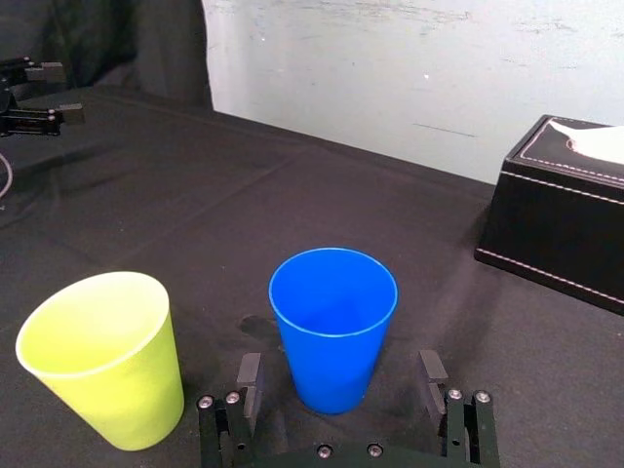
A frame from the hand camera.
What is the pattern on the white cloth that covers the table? The cloth is dark and plain, not white.
Length of the straight line joining the yellow-green cup located at x=101, y=355 and the blue cup located at x=334, y=321? Report lengths in meters. Reply in plain English. They're about 0.134 m apart.
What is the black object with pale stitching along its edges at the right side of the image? A tissue box cover
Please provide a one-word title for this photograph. Cups
